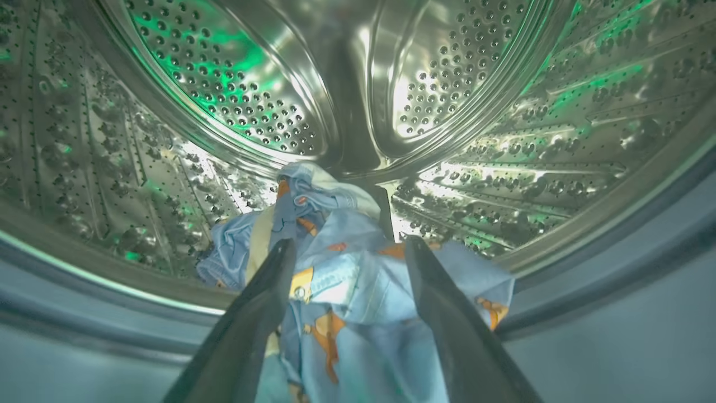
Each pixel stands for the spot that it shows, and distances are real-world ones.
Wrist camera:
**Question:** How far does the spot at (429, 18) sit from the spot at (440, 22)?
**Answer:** 1.4 cm

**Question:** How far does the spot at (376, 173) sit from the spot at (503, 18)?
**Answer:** 24.5 cm

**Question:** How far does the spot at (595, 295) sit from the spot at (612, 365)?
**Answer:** 2.9 cm

